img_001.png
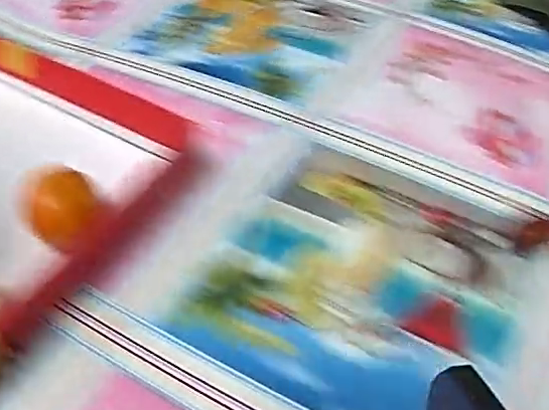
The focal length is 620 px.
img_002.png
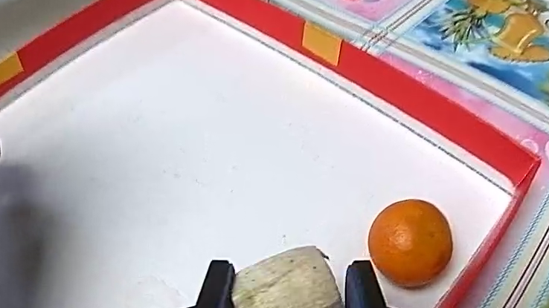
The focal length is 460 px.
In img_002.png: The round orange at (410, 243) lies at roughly 6 inches from the camera.
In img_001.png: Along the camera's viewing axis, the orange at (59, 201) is 9 inches out.
